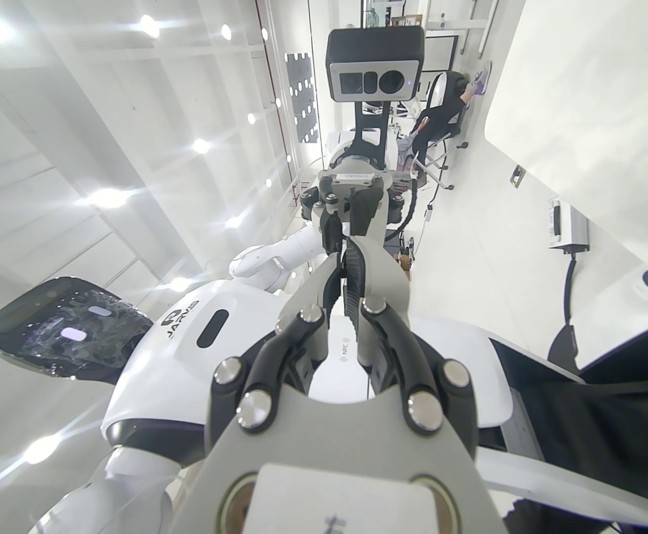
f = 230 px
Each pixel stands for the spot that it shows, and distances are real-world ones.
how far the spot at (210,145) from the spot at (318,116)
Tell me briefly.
Roughly 11.4 feet in a straight line.

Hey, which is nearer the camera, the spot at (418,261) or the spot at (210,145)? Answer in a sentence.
The spot at (418,261) is the nearer one.

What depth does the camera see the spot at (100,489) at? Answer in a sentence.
The spot at (100,489) sits about 0.9 feet away.

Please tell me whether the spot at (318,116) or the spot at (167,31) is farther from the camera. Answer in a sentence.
It would be the spot at (318,116).

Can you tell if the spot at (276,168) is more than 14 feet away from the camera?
yes

